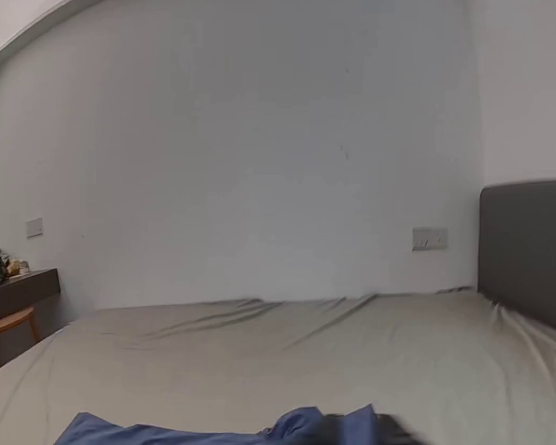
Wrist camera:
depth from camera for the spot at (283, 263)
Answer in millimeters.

around 1335 millimeters

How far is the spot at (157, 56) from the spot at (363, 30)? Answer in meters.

around 1.01 meters

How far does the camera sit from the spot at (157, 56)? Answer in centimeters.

around 138 centimeters

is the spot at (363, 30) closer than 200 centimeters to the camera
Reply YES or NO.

YES

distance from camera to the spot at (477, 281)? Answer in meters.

around 1.22 meters

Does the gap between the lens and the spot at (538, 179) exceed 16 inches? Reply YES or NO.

YES

